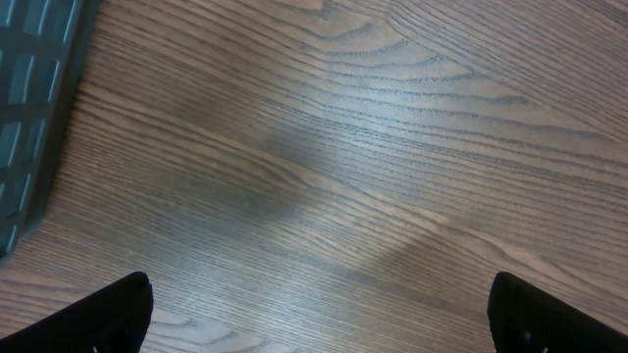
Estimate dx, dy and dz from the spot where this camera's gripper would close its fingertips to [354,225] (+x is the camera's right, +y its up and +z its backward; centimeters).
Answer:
(3.4, -0.7, -18.0)

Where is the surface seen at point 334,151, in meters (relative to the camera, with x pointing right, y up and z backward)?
(0.015, 0.021, -0.261)

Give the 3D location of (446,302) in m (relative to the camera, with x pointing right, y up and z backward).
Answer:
(0.124, -0.118, -0.299)

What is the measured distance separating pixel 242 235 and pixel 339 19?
0.620 feet

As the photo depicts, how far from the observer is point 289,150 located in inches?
10.13

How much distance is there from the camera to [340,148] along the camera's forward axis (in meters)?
0.261

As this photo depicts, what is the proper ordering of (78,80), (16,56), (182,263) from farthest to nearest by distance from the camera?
(182,263)
(78,80)
(16,56)

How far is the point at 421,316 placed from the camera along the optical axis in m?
0.299

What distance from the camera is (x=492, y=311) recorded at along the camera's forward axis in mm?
90

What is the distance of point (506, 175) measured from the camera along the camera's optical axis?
0.279 m

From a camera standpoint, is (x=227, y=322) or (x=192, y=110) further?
(x=227, y=322)

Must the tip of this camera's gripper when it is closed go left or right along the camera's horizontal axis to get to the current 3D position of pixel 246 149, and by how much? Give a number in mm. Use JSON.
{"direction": "left", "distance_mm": 54}

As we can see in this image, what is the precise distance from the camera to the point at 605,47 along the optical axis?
0.867ft

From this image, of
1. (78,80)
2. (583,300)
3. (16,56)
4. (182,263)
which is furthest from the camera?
(583,300)

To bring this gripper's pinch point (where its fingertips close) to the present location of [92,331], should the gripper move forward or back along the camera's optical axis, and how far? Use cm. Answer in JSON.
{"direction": "back", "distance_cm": 2.5}

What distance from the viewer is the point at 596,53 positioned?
264mm

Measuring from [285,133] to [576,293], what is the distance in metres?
0.323

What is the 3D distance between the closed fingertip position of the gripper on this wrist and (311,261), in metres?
0.187

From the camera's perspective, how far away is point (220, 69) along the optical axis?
0.789ft

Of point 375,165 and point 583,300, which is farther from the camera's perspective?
point 583,300

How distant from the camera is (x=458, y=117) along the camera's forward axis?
0.265 meters

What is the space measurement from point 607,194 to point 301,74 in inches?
11.83

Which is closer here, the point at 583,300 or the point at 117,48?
the point at 117,48

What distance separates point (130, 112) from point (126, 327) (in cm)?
20.3

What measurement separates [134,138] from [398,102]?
0.210m

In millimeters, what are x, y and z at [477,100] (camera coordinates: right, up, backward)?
(134, 64, -263)

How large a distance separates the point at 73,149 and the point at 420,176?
278 millimetres
